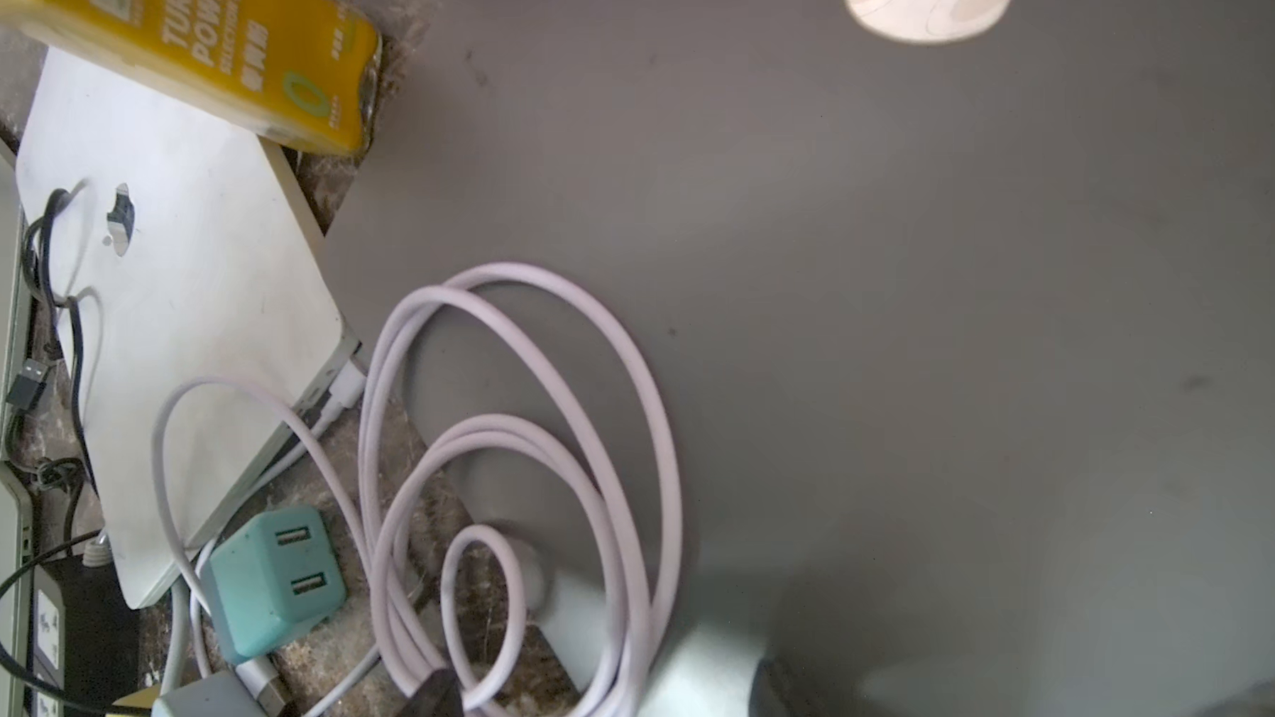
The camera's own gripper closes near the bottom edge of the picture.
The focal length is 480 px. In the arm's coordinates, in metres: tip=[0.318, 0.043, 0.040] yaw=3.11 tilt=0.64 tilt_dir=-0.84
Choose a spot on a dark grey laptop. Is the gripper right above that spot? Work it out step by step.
Dark grey laptop: pixel (889, 289)
Going straight down, the gripper lands at: (624, 677)
Gap right in the image ~ 0.048 m
Gap up in the image ~ 0.073 m
Image right, in the arm's axes = (cos(yaw), sin(yaw)) = (cos(3.11), sin(3.11)) = (-1.000, 0.032)
Image up, in the arm's axes = (-sin(yaw), cos(yaw)) = (-0.032, -1.000)
Move = gap right * image right + gap up * image up = 0.048 * (-1.000, 0.032) + 0.073 * (-0.032, -1.000) = (-0.050, -0.071) m
New position = tip + move = (0.318, 0.043) + (-0.050, -0.071) = (0.268, -0.028) m
Length of the move = sqrt((-0.050)**2 + (-0.071)**2) = 0.087 m
Lined up (within 0.02 m)? 0.087 >= 0.02, so no
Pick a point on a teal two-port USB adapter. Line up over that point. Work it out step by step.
Teal two-port USB adapter: pixel (278, 586)
Going straight down, the gripper lands at: (624, 677)
Gap right in the image ~ -0.138 m
Gap up in the image ~ -0.006 m, ignoring height (the point only appears above the landing spot because of the viewpoint)
Image right, in the arm's axes = (cos(yaw), sin(yaw)) = (cos(3.11), sin(3.11)) = (-1.000, 0.032)
Image up, in the arm's axes = (-sin(yaw), cos(yaw)) = (-0.032, -1.000)
Move = gap right * image right + gap up * image up = -0.138 * (-1.000, 0.032) + (-0.006) * (-0.032, -1.000) = (0.138, 0.002) m
New position = tip + move = (0.318, 0.043) + (0.138, 0.002) = (0.456, 0.045) m
Length of the move = sqrt(0.138**2 + 0.002**2) = 0.138 m
Lined up before the move (within 0.02 m)? 0.138 >= 0.02, so no
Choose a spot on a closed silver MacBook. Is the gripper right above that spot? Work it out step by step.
Closed silver MacBook: pixel (187, 326)
Going straight down, the gripper lands at: (624, 677)
Gap right in the image ~ -0.219 m
Gap up in the image ~ 0.085 m
Image right, in the arm's axes = (cos(yaw), sin(yaw)) = (cos(3.11), sin(3.11)) = (-1.000, 0.032)
Image up, in the arm's axes = (-sin(yaw), cos(yaw)) = (-0.032, -1.000)
Move = gap right * image right + gap up * image up = -0.219 * (-1.000, 0.032) + 0.085 * (-0.032, -1.000) = (0.216, -0.092) m
New position = tip + move = (0.318, 0.043) + (0.216, -0.092) = (0.534, -0.049) m
Length of the move = sqrt(0.216**2 + (-0.092)**2) = 0.235 m
Lined up (within 0.02 m)? 0.235 >= 0.02, so no
